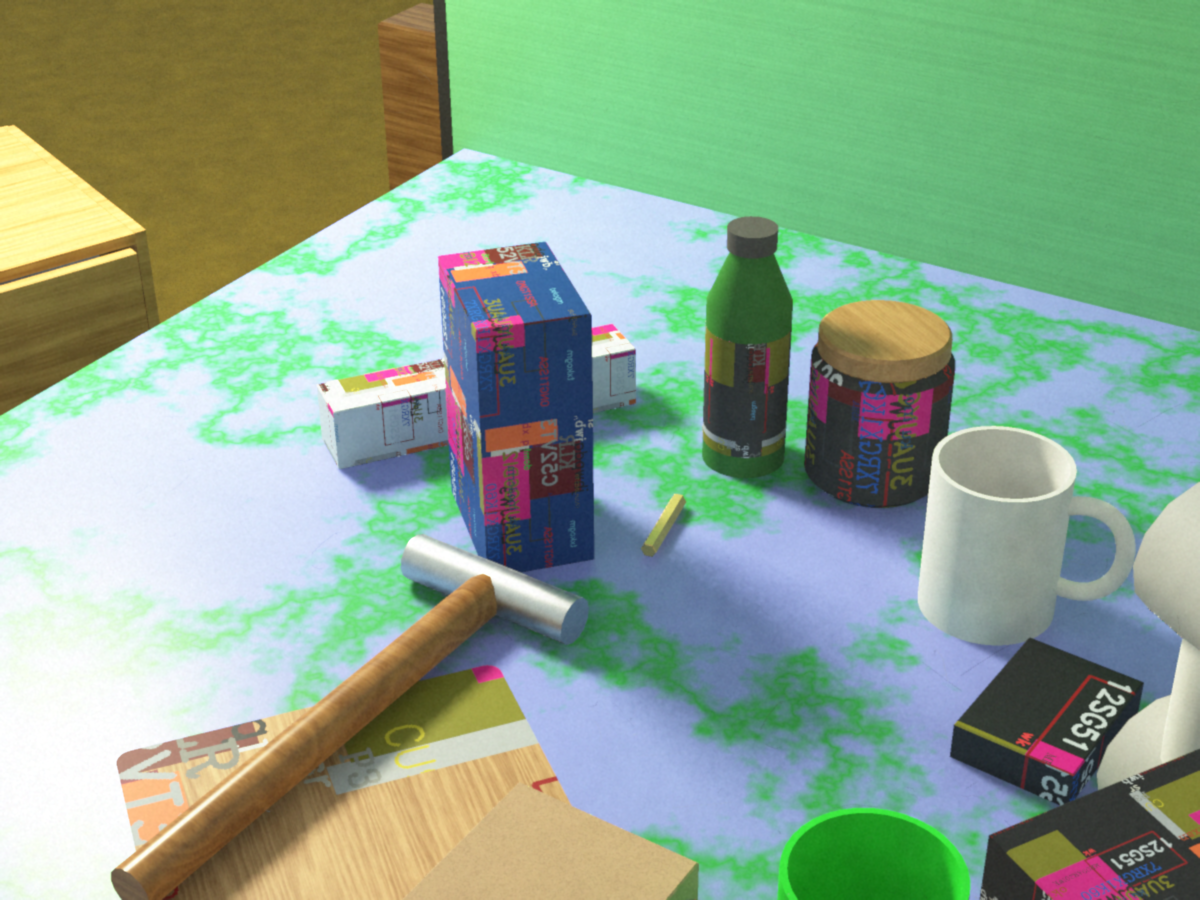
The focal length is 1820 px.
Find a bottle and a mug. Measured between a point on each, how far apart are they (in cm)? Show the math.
Bottle: at (747, 355), depth ≈ 108.0 cm
Mug: at (1006, 541), depth ≈ 94.8 cm
Difference across the image ≈ 16.2 cm
Depth difference = 108.0 − 94.8 = 13.2 cm
Straight-line distance = √(difference across the image² + depth difference²) = √(16.2² + 13.2²) = 20.9 cm
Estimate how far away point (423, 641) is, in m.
0.952
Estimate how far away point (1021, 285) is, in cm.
134.2
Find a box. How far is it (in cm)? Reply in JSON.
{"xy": [1046, 721], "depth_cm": 89.7}
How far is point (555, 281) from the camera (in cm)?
100.0
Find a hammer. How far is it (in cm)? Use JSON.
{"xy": [353, 705], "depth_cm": 91.1}
